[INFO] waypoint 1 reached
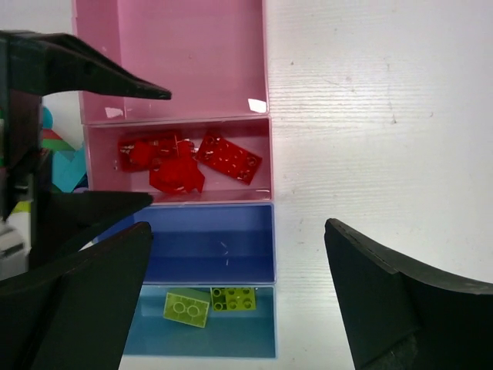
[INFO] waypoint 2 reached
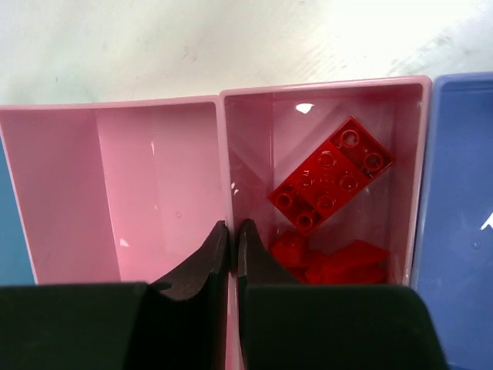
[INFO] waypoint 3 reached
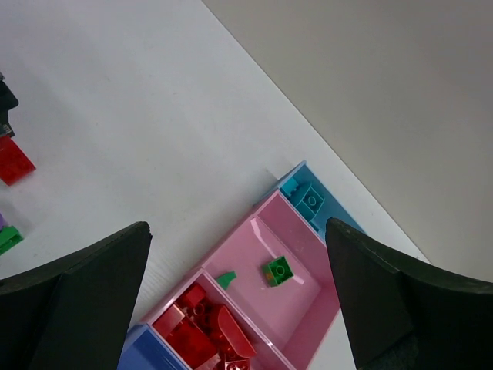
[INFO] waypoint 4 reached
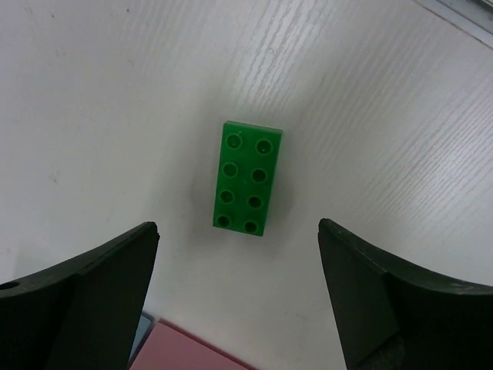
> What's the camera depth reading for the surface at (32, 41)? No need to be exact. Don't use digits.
Eighteen centimetres.
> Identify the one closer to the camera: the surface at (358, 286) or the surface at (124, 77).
The surface at (358, 286).
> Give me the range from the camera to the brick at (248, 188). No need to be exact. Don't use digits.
Seventeen centimetres.
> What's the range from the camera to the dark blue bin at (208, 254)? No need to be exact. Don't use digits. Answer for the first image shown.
Thirty-four centimetres.
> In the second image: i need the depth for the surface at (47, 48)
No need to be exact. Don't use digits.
Twenty-five centimetres.
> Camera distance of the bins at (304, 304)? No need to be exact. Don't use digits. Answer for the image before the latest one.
Forty-four centimetres.
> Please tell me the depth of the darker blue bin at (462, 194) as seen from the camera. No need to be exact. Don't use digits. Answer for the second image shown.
Fifteen centimetres.
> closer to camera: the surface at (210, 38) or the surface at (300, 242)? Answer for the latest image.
The surface at (210, 38).
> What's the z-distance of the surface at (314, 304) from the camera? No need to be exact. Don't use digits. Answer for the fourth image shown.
Twenty-one centimetres.
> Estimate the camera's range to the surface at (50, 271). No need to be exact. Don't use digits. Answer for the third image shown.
Nine centimetres.
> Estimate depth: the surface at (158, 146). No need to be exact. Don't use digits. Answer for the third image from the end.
Twenty-one centimetres.
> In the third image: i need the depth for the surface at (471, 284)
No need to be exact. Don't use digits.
Seven centimetres.
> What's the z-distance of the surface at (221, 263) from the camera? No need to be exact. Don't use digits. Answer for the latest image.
Twenty-one centimetres.
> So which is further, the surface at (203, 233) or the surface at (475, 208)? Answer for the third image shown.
The surface at (475, 208).
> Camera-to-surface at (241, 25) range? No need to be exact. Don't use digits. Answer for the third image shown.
Fifty-seven centimetres.
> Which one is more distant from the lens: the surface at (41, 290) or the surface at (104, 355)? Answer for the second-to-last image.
The surface at (104, 355).
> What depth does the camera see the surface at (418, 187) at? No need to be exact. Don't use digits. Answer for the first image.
Thirty-two centimetres.
